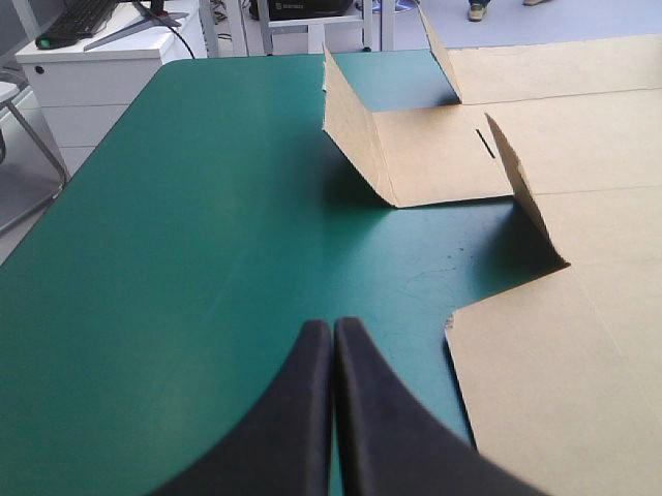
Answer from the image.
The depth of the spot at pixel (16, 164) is 208cm.
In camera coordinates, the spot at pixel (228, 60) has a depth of 70cm.
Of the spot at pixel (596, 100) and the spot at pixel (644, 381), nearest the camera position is the spot at pixel (644, 381).
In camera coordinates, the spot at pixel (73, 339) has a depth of 34cm.
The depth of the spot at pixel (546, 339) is 32cm.
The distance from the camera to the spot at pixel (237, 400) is 30cm.
